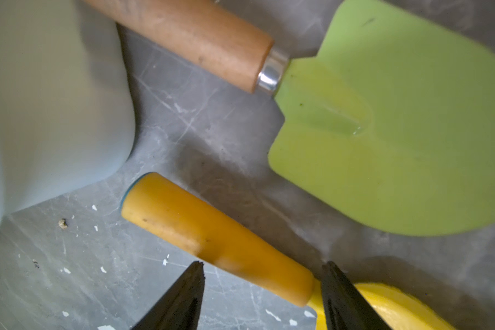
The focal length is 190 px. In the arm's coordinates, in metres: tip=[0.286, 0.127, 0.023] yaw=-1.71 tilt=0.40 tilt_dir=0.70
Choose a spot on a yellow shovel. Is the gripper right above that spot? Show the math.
Yellow shovel: pixel (212, 237)
Going straight down, the gripper lands at: (257, 271)
Offset right in the image ≈ -0.020 m
Offset up in the image ≈ 0.019 m
Image right, in the arm's axes = (cos(yaw), sin(yaw)) = (cos(-1.71), sin(-1.71)) = (-0.139, -0.990)
Image up, in the arm's axes = (-sin(yaw), cos(yaw)) = (0.990, -0.139)
Move = offset right × image right + offset up × image up = -0.020 × (-0.139, -0.990) + 0.019 × (0.990, -0.139) = (0.022, 0.017) m
Target = tip + move = (0.286, 0.127) + (0.022, 0.017) = (0.308, 0.144) m
Distance to move = √(0.022² + 0.017²) = 0.028 m
Lined up (within 0.02 m)? 0.028 ≥ 0.02, so no
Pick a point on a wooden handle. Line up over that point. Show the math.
Wooden handle: pixel (209, 45)
Going straight down, the gripper lands at: (257, 271)
Offset right in the image ≈ -0.018 m
Offset up in the image ≈ 0.096 m
Image right, in the arm's axes = (cos(yaw), sin(yaw)) = (cos(-1.71), sin(-1.71)) = (-0.139, -0.990)
Image up, in the arm's axes = (-sin(yaw), cos(yaw)) = (0.990, -0.139)
Move = offset right × image right + offset up × image up = -0.018 × (-0.139, -0.990) + 0.096 × (0.990, -0.139) = (0.098, 0.004) m
Target = tip + move = (0.286, 0.127) + (0.098, 0.004) = (0.384, 0.131) m
Distance to move = √(0.098² + 0.004²) = 0.098 m
Lined up before the move (within 0.02 m)? 0.098 ≥ 0.02, so no
